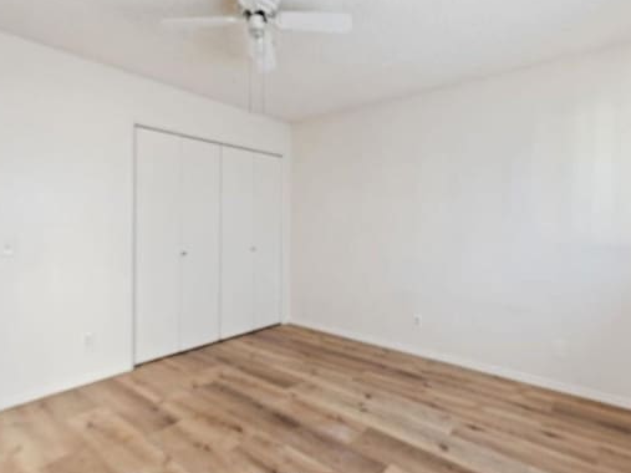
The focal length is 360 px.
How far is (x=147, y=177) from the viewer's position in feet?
11.3

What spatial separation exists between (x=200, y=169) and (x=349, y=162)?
166cm

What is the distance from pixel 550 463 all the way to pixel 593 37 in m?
2.78

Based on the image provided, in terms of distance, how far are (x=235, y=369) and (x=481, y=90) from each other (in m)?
3.35

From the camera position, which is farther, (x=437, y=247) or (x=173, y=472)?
(x=437, y=247)

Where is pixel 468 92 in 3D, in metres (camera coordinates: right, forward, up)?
(1.42, 3.30, 1.33)

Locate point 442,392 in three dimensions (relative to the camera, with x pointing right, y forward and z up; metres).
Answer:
(1.00, 2.85, -1.22)

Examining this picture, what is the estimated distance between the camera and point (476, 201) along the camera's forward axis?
10.8 feet

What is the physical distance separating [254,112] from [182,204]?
1.46 meters

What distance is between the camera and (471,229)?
11.0ft

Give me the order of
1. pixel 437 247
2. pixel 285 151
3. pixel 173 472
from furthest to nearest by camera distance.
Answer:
pixel 285 151 > pixel 437 247 > pixel 173 472

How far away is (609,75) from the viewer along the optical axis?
263cm

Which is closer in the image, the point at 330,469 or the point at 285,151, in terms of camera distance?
the point at 330,469

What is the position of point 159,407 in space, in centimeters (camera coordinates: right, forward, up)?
(-110, 262, -121)

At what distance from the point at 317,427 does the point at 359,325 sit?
192 centimetres

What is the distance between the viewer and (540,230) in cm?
295

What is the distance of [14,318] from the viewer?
8.83 feet

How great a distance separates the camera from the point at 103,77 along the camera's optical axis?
311 centimetres

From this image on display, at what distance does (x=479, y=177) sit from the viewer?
327 centimetres

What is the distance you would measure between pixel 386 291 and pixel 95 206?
2.91 m

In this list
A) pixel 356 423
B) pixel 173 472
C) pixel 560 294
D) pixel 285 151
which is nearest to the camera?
pixel 173 472

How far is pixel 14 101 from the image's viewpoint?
2.66 metres

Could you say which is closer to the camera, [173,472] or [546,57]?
[173,472]
